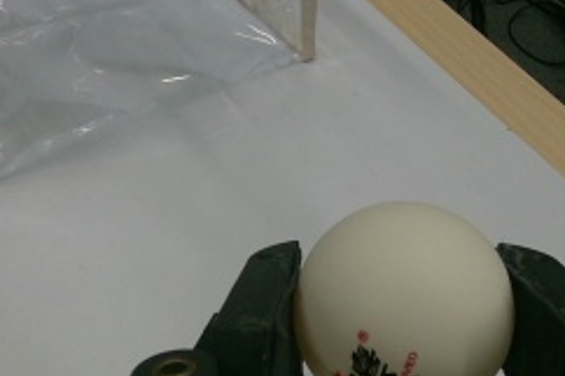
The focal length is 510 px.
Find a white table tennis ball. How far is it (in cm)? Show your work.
Pixel: (402, 295)
Opposite edges: (295, 312), (512, 312)
Span in the image = 512 - 295 = 217 px
Real span: about 3.5 cm
Distance = focal length * real span / span in the image = 510 * 3.5 / 217 = 8.2 cm
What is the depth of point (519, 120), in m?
0.42
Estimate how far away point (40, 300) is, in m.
0.25
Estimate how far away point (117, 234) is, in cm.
27.3
